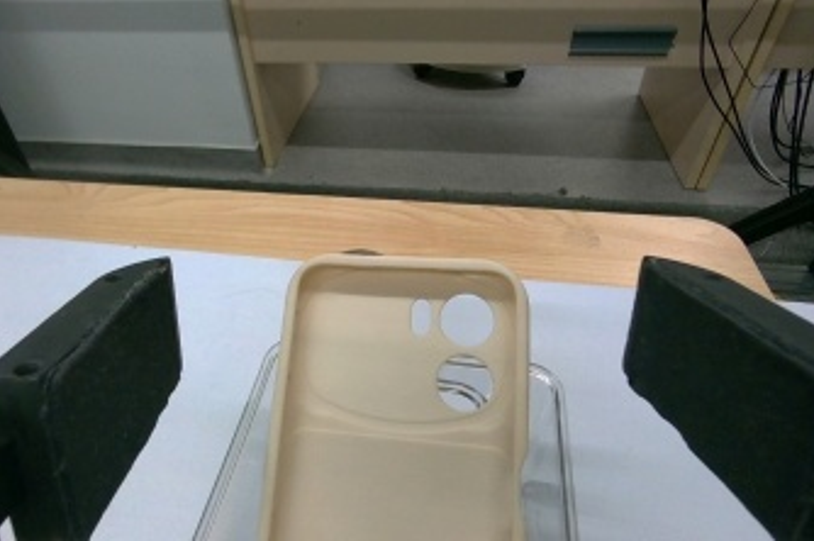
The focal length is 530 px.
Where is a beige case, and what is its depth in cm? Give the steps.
Pixel: (391, 466)
Opposite edges: (274, 398), (527, 398)
Size in pixels = 527 − 274 = 253 px
True size ≈ 8.1 cm
Depth = focal length × true size / size in pixels = 530 × 8.1 / 253 = 17.0 cm
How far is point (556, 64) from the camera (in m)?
1.244
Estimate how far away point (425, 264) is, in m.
0.180
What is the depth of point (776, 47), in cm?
112.2
